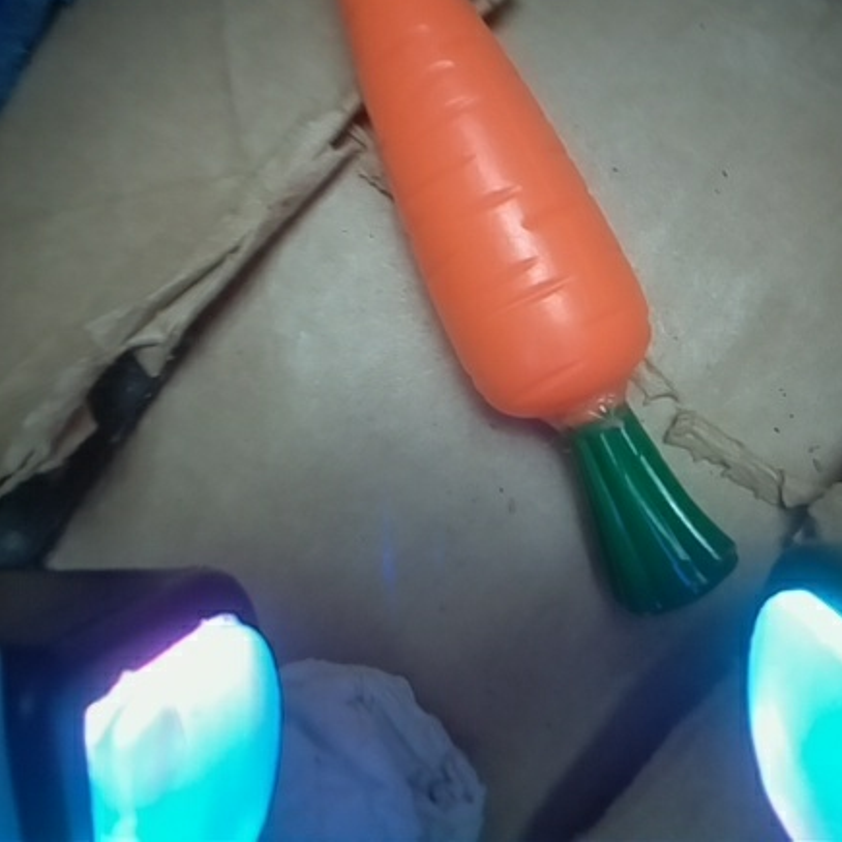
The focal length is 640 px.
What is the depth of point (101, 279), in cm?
11.2
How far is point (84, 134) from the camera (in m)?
0.115
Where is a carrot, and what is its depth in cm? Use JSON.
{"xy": [496, 204], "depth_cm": 9.1}
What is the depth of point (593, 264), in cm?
9.0
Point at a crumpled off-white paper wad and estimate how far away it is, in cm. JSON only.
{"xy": [382, 757], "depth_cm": 8.6}
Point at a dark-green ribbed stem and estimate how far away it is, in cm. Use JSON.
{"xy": [655, 515], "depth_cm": 9.2}
